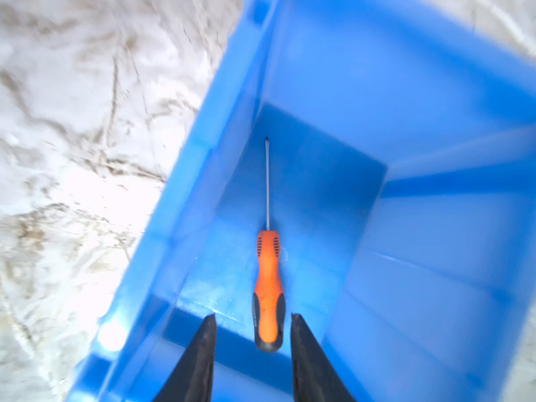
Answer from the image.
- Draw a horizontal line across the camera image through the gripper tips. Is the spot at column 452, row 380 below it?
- Yes.
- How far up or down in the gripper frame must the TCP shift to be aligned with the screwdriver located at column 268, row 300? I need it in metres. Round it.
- Down 0.05 metres.
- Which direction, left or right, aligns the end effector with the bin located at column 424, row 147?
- Right.
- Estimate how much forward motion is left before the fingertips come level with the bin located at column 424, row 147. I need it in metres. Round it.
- Approx. 0.09 metres.
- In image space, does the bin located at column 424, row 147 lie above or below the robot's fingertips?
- Above.
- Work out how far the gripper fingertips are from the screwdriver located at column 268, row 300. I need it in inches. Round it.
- Approx. 3 inches.
